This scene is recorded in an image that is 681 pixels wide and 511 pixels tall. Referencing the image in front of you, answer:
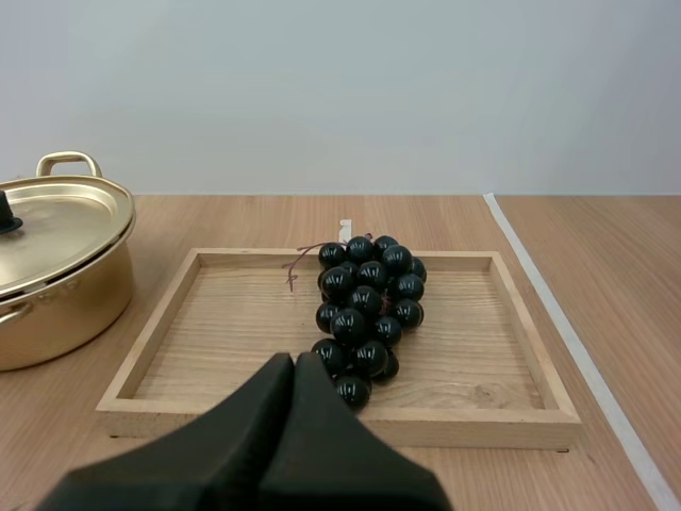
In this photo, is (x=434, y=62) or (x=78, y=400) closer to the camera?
(x=78, y=400)

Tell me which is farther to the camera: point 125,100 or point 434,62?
point 125,100

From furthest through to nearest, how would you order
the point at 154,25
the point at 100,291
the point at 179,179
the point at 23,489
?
1. the point at 179,179
2. the point at 154,25
3. the point at 100,291
4. the point at 23,489

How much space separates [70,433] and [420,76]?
40.2cm

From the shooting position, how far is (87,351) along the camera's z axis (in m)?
0.288

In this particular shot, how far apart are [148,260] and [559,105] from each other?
43.1cm

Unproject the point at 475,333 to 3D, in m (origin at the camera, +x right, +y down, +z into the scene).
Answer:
(0.092, 0.052, 0.287)

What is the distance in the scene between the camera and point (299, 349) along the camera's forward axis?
0.909 ft

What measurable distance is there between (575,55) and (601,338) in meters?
0.270

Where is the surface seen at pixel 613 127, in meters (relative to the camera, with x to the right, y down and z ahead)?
(0.282, -0.139, 0.426)

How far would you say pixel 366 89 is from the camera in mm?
413

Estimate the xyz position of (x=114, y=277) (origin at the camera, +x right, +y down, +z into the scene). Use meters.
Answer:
(-0.163, 0.013, 0.291)

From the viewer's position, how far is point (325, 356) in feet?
0.740

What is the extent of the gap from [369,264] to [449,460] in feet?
0.410

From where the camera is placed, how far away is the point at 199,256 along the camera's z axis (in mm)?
347

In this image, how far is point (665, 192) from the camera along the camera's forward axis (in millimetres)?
468

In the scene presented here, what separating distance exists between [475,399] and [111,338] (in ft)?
0.837

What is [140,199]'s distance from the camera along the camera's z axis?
1.569 feet

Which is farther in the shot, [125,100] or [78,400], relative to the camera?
[125,100]

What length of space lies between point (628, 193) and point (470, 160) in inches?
7.53

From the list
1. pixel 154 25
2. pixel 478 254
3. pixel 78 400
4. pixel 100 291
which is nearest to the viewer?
pixel 78 400

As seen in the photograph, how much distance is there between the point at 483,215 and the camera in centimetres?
43.8

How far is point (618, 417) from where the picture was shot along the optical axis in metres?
0.240
